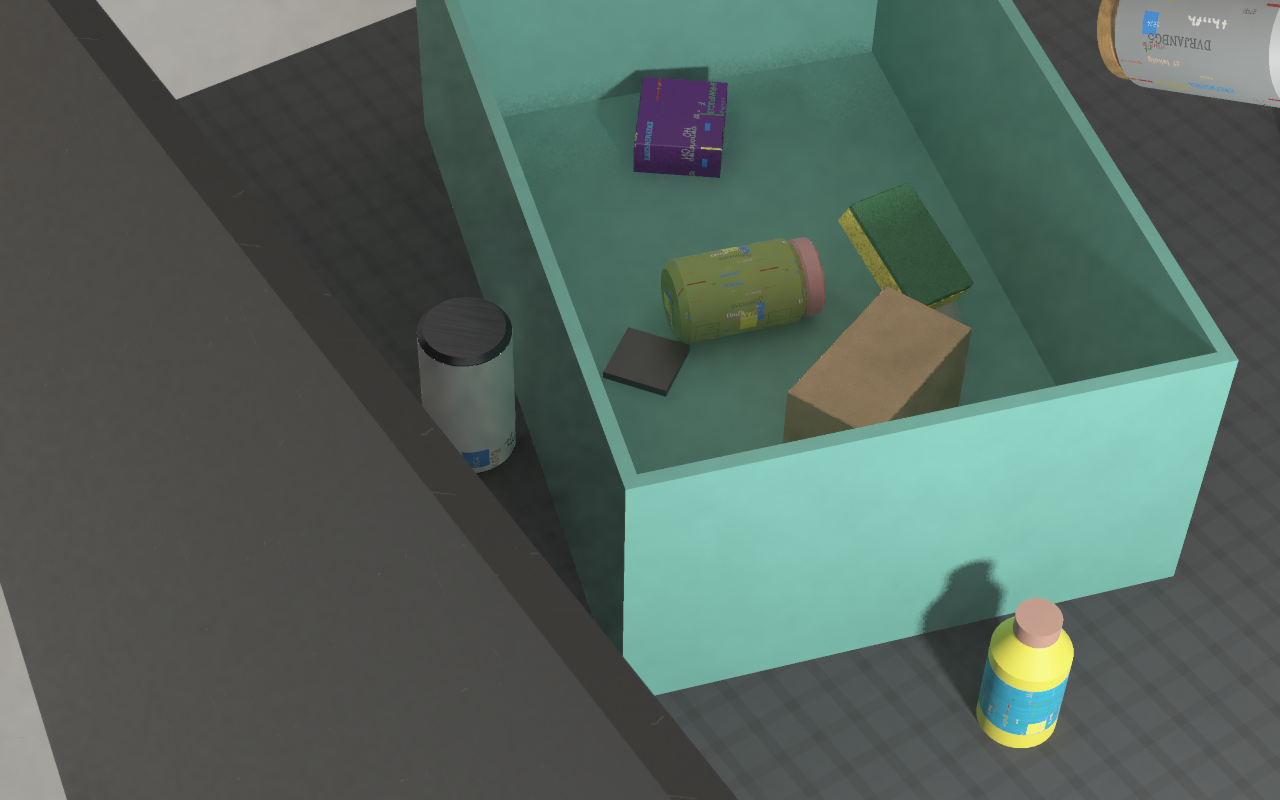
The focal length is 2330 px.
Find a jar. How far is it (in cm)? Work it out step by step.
Pixel: (742, 289)
Edge pixels: (663, 304), (823, 272)
Size in the image = sqrt((823 - 663)^2 + (304 - 272)^2) = 163 px
Real size: about 12.2 cm
Distance = focal length * real size / size in the image = 2330 * 12.2 / 163 = 174.4 cm
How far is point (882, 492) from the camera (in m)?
1.456
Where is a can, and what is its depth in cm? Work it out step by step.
Pixel: (469, 378)
Edge pixels: (421, 387), (513, 383)
Size in the image = sqrt((513 - 421)^2 + (387 - 383)^2) = 92 px
Real size: about 6.5 cm
Distance = focal length * real size / size in the image = 2330 * 6.5 / 92 = 164.6 cm
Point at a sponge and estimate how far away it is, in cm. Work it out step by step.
Pixel: (905, 247)
Edge pixels: (870, 197), (940, 306)
Size in the image = sqrt((940 - 870)^2 + (306 - 197)^2) = 130 px
Real size: about 9.7 cm
Distance = focal length * real size / size in the image = 2330 * 9.7 / 130 = 173.9 cm
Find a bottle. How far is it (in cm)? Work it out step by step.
Pixel: (1025, 676)
Edge pixels: (986, 664), (1066, 681)
Size in the image = sqrt((1066 - 986)^2 + (681 - 664)^2) = 82 px
Real size: about 5.1 cm
Distance = focal length * real size / size in the image = 2330 * 5.1 / 82 = 144.9 cm
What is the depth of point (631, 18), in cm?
189.6
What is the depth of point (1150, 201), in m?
1.881
